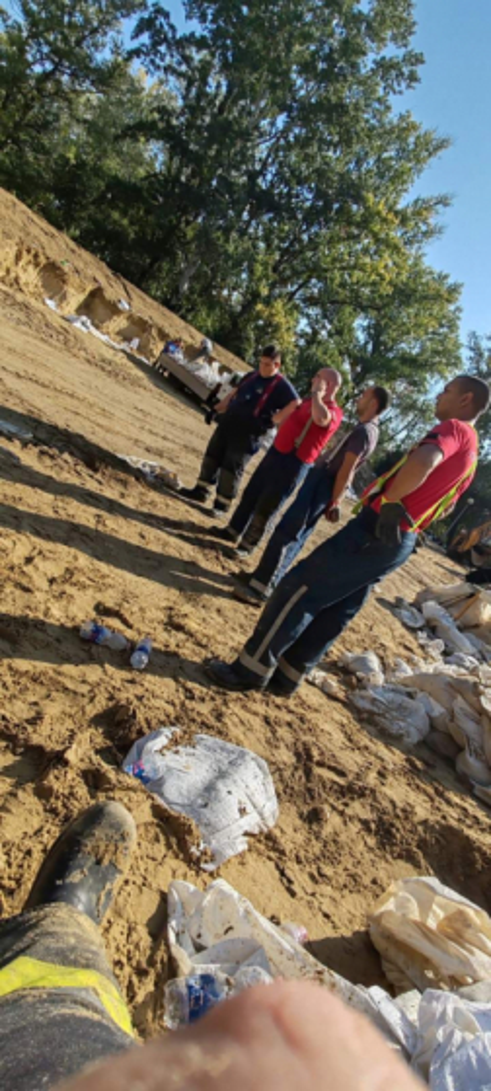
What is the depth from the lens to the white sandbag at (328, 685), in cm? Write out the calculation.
Opposite edges: (309, 674), (346, 701)
Real size across the line of sight ≈ 31.4 cm
Size in the image = sqrt((346 - 309)^2 + (701 - 674)^2) = 46 px
Focal length ≈ 560 px
Distance = focal length * real size / size in the image = 560 * 31.4 / 46 = 382.3 cm
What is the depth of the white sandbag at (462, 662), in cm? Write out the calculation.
Opposite edges: (446, 656), (478, 667)
Real size across the line of sight ≈ 34.0 cm
Size in the image = sqrt((478 - 446)^2 + (667 - 656)^2) = 34 px
Distance = focal length * real size / size in the image = 560 * 34.0 / 34 = 560.0 cm
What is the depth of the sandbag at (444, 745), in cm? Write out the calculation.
Opposite edges: (427, 736), (458, 753)
Real size across the line of sight ≈ 24.5 cm
Size in the image = sqrt((458 - 427)^2 + (753 - 736)^2) = 35 px
Distance = focal length * real size / size in the image = 560 * 24.5 / 35 = 392.0 cm
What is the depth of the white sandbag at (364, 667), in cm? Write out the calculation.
Opposite edges: (339, 667), (382, 667)
Real size across the line of sight ≈ 33.0 cm
Size in the image = 382 - 339 = 43 px
Distance = focal length * real size / size in the image = 560 * 33.0 / 43 = 429.8 cm
